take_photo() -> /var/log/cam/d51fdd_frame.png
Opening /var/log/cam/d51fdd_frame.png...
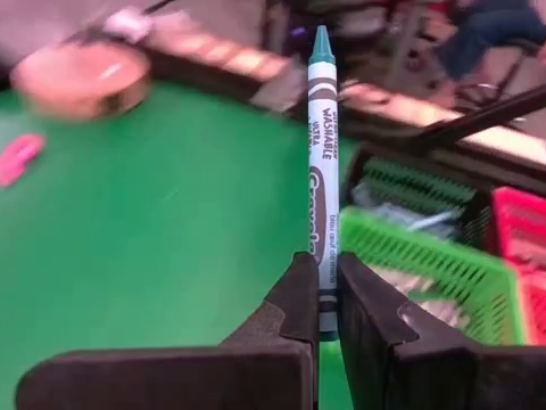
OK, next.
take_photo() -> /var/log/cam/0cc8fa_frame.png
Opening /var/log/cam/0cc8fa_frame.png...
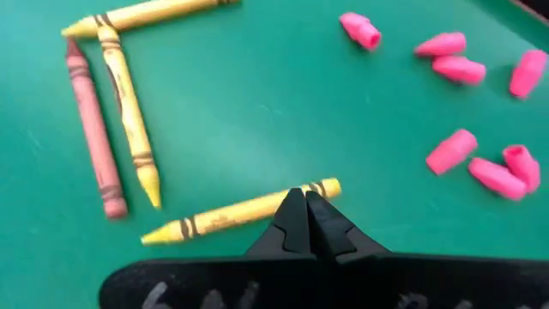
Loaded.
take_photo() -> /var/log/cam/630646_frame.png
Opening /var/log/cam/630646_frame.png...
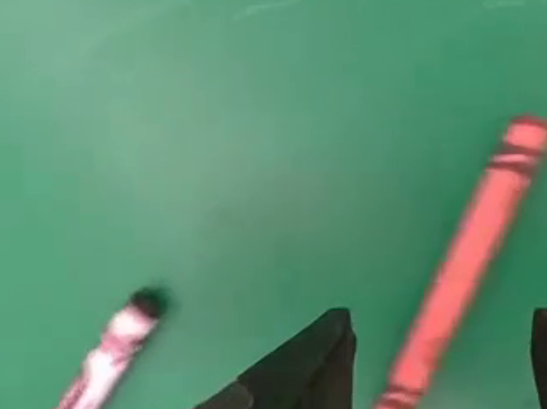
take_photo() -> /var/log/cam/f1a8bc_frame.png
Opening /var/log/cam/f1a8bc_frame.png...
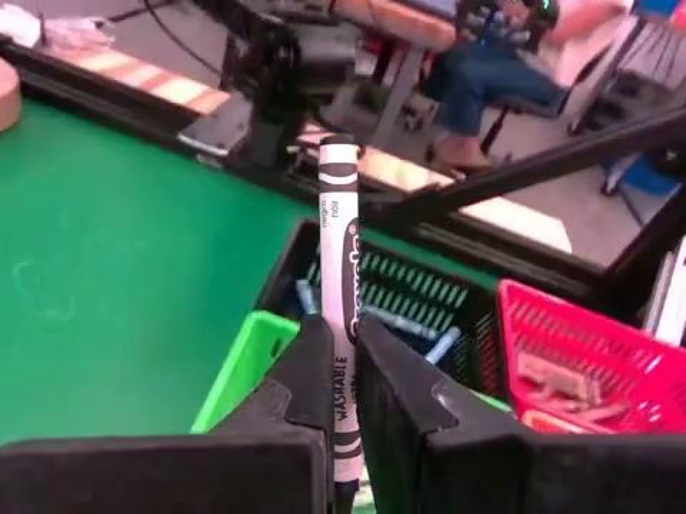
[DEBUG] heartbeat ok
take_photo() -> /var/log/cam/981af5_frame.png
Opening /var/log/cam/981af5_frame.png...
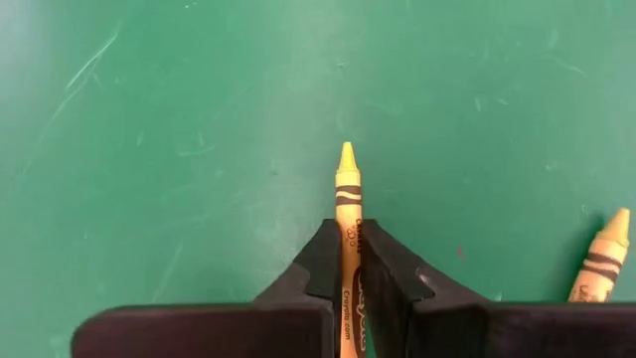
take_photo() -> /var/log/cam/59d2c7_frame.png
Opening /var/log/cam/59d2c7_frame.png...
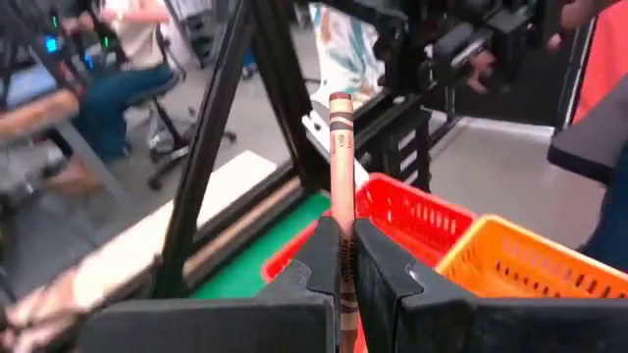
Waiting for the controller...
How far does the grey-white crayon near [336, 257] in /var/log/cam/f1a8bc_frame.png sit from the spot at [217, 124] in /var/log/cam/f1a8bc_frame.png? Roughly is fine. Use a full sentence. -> Going straight from the spot at [217, 124] in /var/log/cam/f1a8bc_frame.png to the grey-white crayon near [336, 257] in /var/log/cam/f1a8bc_frame.png covers 16 inches.
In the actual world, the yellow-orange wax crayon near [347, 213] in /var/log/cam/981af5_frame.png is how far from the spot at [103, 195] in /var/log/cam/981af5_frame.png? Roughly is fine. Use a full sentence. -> The spot at [103, 195] in /var/log/cam/981af5_frame.png lies at a distance from the yellow-orange wax crayon near [347, 213] in /var/log/cam/981af5_frame.png of about 3 inches.
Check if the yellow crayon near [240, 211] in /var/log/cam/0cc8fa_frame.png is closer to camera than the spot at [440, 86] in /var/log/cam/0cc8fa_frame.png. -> yes
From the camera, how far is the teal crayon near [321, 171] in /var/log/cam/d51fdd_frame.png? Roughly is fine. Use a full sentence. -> In camera coordinates, the teal crayon near [321, 171] in /var/log/cam/d51fdd_frame.png has a depth of 4 inches.
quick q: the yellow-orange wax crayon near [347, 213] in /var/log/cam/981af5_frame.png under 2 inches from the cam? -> no
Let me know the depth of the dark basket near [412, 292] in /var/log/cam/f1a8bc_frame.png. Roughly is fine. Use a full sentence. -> The distance from the camera to the dark basket near [412, 292] in /var/log/cam/f1a8bc_frame.png is 13 inches.
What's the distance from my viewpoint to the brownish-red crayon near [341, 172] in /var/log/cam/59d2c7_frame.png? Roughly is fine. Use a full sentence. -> Measured from the camera, the brownish-red crayon near [341, 172] in /var/log/cam/59d2c7_frame.png is 4 inches away.
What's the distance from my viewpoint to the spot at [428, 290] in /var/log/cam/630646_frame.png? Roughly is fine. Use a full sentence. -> The distance from the camera to the spot at [428, 290] in /var/log/cam/630646_frame.png is 6 inches.
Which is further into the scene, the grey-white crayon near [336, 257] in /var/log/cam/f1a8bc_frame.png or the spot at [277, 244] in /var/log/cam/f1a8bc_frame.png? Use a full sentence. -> Of the grey-white crayon near [336, 257] in /var/log/cam/f1a8bc_frame.png and the spot at [277, 244] in /var/log/cam/f1a8bc_frame.png, the more distant from the viewpoint is the spot at [277, 244] in /var/log/cam/f1a8bc_frame.png.
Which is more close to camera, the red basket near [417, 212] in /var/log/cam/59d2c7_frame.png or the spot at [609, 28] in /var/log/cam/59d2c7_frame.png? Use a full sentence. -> Of the red basket near [417, 212] in /var/log/cam/59d2c7_frame.png and the spot at [609, 28] in /var/log/cam/59d2c7_frame.png, the camera is closer to the red basket near [417, 212] in /var/log/cam/59d2c7_frame.png.
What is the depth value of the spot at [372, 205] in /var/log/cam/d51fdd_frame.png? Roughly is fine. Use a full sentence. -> The camera sees the spot at [372, 205] in /var/log/cam/d51fdd_frame.png at a depth of 16 inches.
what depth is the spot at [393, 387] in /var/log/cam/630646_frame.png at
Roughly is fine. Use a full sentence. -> The spot at [393, 387] in /var/log/cam/630646_frame.png is at a depth of 5 inches.
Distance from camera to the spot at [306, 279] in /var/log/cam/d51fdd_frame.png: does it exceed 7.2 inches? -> no
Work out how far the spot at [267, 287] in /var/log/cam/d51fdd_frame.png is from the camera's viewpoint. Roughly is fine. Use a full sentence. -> The picture puts the spot at [267, 287] in /var/log/cam/d51fdd_frame.png at a depth of 13 inches.
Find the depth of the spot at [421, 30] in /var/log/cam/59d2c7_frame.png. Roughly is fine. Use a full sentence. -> The z-distance from the camera to the spot at [421, 30] in /var/log/cam/59d2c7_frame.png is 17 inches.
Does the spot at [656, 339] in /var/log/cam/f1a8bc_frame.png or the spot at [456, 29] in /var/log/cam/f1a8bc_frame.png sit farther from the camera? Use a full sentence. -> From the camera's viewpoint, the farther of the spot at [656, 339] in /var/log/cam/f1a8bc_frame.png and the spot at [456, 29] in /var/log/cam/f1a8bc_frame.png is the spot at [456, 29] in /var/log/cam/f1a8bc_frame.png.
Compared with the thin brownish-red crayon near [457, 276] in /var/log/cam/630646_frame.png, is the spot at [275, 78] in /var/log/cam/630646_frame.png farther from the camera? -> yes
